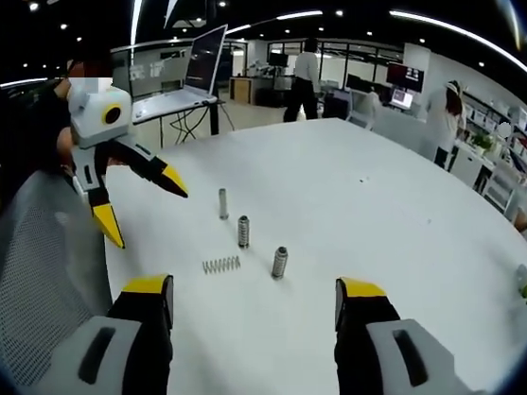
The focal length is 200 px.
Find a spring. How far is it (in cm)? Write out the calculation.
Location: (228, 264)
Edges: (203, 268), (239, 262)
Apparent span = √((239 - 203)² + (268 - 262)²) = 36 px
Physical span ≈ 5.2 cm
Distance = focal length · physical span / apparent span = 200 · 5.2 / 36 = 28.9 cm
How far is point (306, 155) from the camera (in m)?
0.591
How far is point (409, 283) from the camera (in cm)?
22.2
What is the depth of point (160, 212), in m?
0.363
